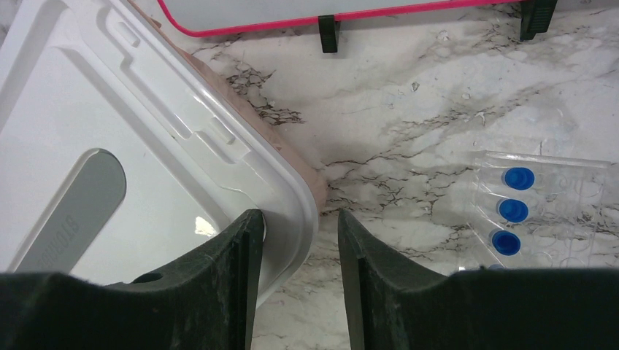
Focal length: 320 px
Q1. what's the real distance point (388, 29) to point (340, 22)
A1. Best guess: 4.3cm.

Q2. Can you tell me whether point (340, 22) or point (269, 165) is closer to the camera?
A2. Point (269, 165) sits closer.

Q3. From the camera's point of view, is point (388, 29) or point (115, 168) farther away?
A3. Point (388, 29) is farther.

Q4. Which has the larger depth value, point (106, 134) or point (202, 25)?
A4. I think point (202, 25).

Q5. What distance separates point (156, 222) from the camera?
A5. That's 15.9cm.

Q6. What's the length of the vector from point (106, 134) to point (202, 25)?
A6. Roughly 17.8cm in a straight line.

Q7. What is the Euclidean distance between point (156, 222) and point (115, 168)?
A7. Approximately 3.7cm.

